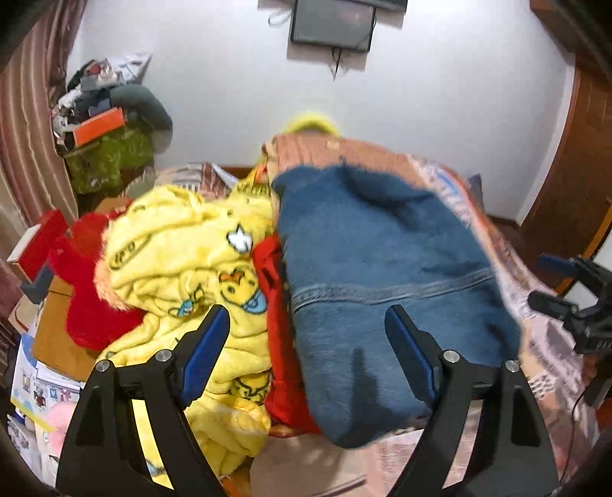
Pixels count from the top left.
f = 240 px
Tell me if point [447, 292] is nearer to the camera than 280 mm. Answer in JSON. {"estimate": true}
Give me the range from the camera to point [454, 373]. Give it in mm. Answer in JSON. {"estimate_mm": 58}
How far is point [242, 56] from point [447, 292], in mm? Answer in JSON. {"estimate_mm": 1325}
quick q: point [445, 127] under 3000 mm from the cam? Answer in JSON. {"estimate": true}
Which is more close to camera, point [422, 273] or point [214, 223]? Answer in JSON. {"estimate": "point [422, 273]"}
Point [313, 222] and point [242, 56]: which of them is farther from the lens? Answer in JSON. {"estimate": "point [242, 56]"}
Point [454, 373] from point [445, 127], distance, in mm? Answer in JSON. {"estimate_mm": 1590}
